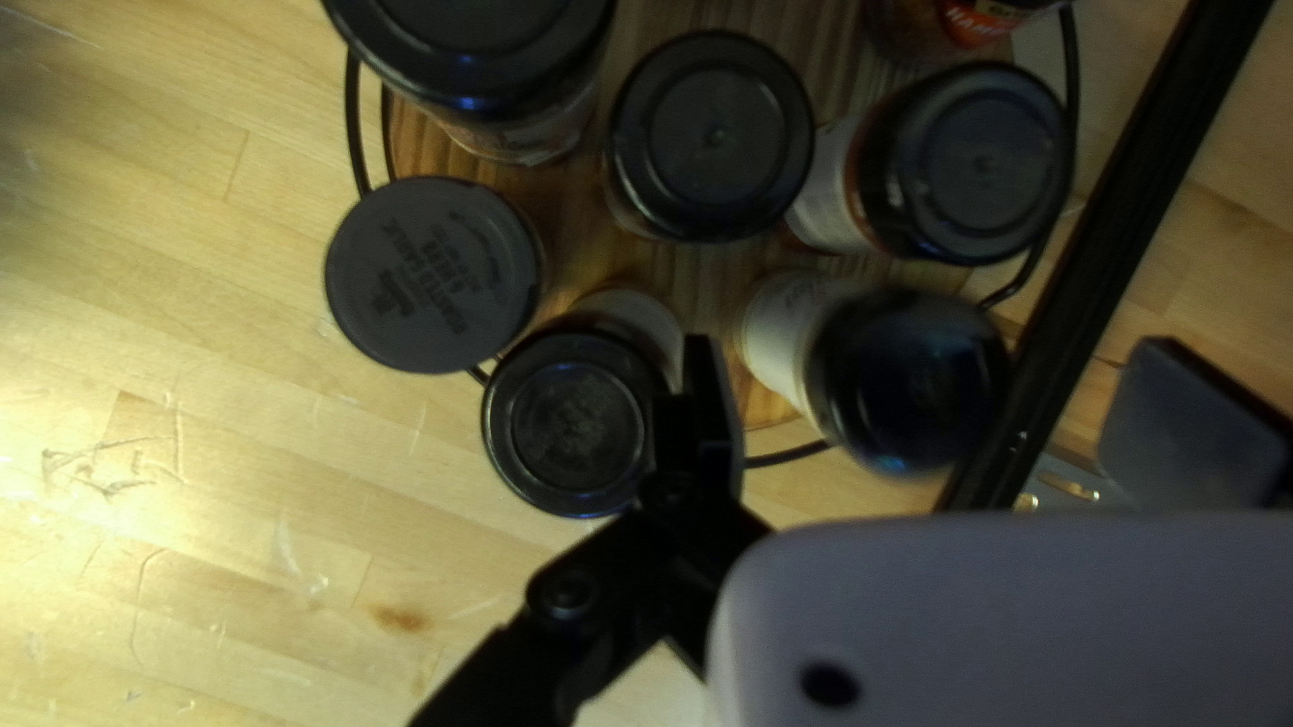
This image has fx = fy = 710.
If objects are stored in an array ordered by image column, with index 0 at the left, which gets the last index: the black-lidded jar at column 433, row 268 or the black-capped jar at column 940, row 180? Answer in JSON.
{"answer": "the black-capped jar"}
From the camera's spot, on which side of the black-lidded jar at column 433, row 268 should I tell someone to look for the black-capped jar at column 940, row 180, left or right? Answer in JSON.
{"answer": "right"}
